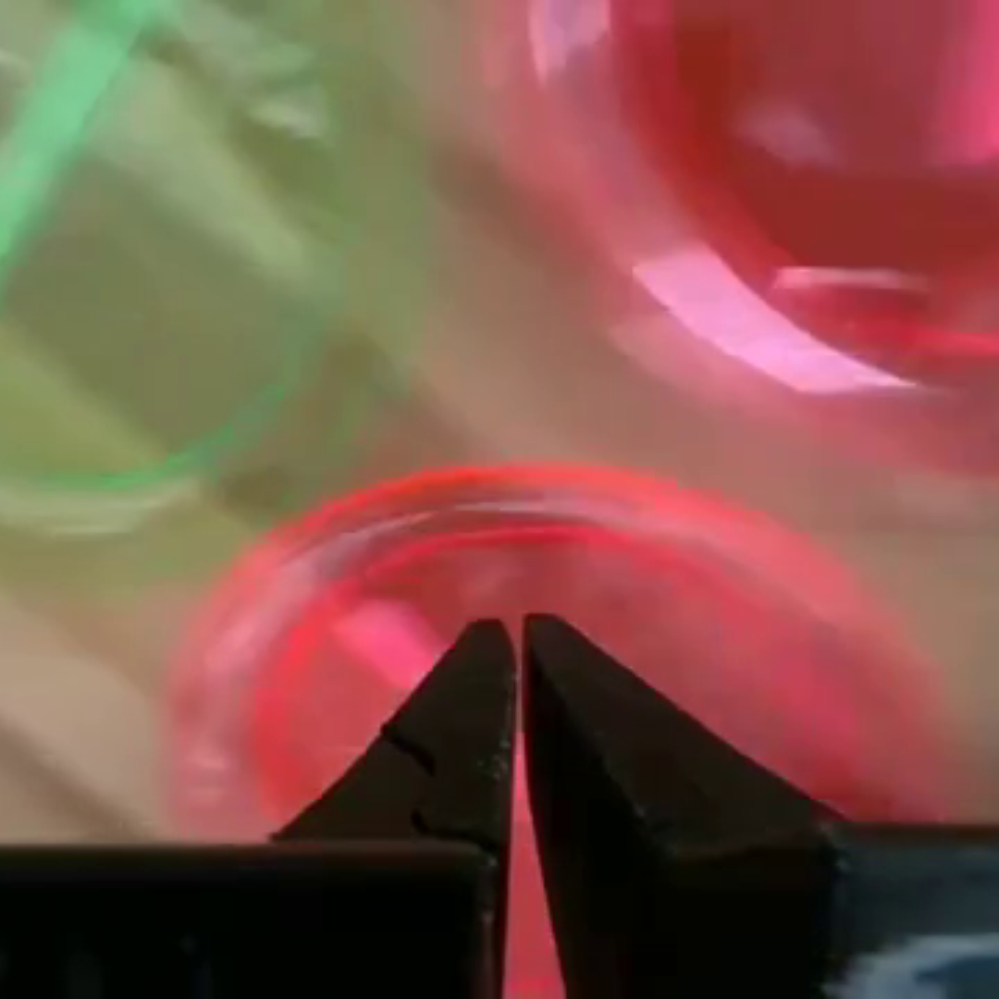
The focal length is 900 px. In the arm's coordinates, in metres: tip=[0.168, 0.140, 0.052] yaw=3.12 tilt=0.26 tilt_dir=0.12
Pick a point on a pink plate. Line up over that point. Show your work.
Pink plate: at (578, 600)
Where the gripper would land: (577, 472)
Error right in the image ~ 0.002 m
Error up in the image ~ -0.027 m
Image right, in the arm's axes = (cos(yaw), sin(yaw)) = (cos(3.12), sin(3.12)) = (-1.000, 0.022)
Image up, in the arm's axes = (-sin(yaw), cos(yaw)) = (-0.022, -1.000)
Move = error right * image right + error up * image up = 0.002 * (-1.000, 0.022) + (-0.027) * (-0.022, -1.000) = (-0.001, 0.027) m
Target = tip + move = (0.168, 0.140) + (-0.001, 0.027) = (0.167, 0.167) m
Distance to move = sqrt((-0.001)**2 + 0.027**2) = 0.027 m
Lined up to begin with (within 0.02 m)? 0.027 >= 0.02, so no
